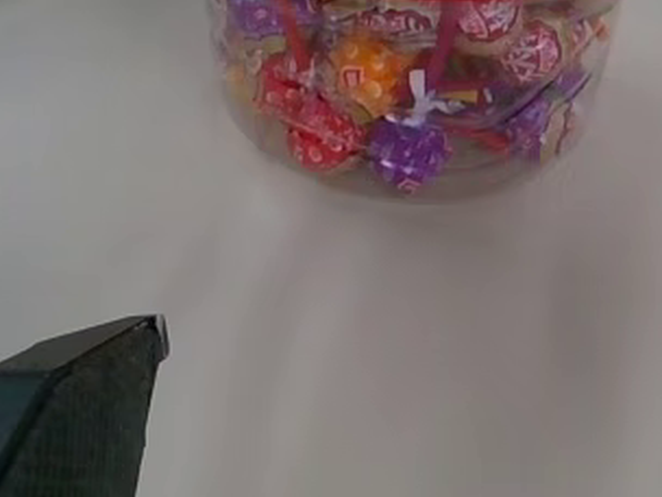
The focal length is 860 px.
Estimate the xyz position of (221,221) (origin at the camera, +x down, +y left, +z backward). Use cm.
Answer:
(-0.8, 3.4, -27.7)

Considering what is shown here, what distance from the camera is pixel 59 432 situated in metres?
0.07

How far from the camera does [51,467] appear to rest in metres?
0.07

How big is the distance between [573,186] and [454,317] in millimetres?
73

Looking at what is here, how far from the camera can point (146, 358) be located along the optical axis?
9.9cm

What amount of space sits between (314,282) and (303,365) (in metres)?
0.03

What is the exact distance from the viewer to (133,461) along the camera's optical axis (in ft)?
0.31

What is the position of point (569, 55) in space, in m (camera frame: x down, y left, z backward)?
(-0.056, -0.070, -0.247)

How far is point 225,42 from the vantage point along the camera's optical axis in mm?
265

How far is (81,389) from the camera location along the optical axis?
79 mm

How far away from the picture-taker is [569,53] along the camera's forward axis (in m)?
0.25

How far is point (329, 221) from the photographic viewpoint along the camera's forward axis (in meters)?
0.28

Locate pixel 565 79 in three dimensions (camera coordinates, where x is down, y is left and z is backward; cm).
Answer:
(-5.1, -7.0, -25.3)

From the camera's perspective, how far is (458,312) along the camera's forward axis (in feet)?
0.83

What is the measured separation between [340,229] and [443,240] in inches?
1.29
